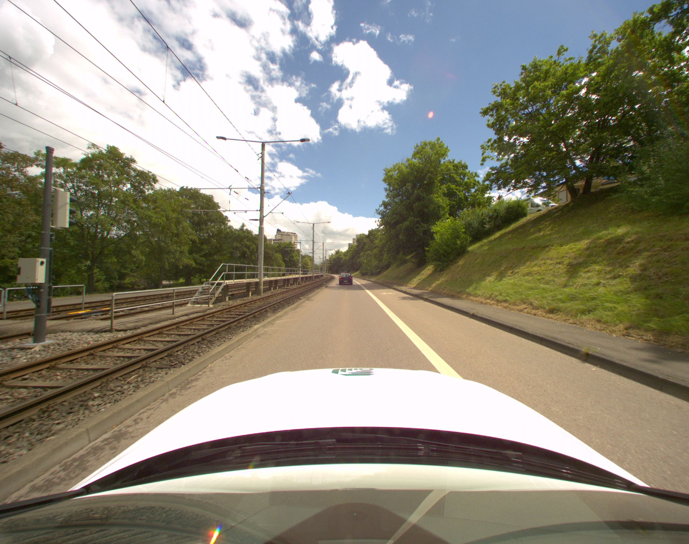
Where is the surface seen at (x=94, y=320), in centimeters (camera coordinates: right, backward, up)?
(-763, -772, -148)

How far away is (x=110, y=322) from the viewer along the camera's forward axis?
24.4 feet

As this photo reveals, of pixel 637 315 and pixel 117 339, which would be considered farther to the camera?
pixel 117 339

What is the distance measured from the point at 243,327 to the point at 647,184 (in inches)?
630

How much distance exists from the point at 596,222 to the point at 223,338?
1616cm

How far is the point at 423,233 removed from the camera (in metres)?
28.5

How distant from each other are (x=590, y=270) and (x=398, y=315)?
6172mm

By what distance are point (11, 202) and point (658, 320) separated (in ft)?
95.7

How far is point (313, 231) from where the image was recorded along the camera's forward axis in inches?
1893

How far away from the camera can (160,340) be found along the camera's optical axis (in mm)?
6122

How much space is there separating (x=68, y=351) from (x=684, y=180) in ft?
56.5

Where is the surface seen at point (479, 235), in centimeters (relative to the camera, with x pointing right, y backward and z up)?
(1296, -2569, 343)

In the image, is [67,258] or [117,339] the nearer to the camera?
[117,339]

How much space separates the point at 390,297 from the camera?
15845 mm

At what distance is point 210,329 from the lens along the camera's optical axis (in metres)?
6.59

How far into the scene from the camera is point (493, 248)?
17333mm

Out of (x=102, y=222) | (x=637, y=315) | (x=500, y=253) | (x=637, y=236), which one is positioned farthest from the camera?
(x=102, y=222)

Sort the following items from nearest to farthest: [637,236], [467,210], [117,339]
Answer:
[117,339] → [637,236] → [467,210]

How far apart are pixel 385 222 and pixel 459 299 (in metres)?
18.9

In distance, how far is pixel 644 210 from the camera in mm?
10407

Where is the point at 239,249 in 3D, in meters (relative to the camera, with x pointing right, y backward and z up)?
(-18.31, -42.95, 3.48)

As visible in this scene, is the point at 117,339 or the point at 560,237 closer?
the point at 117,339

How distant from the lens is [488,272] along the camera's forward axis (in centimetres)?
1353
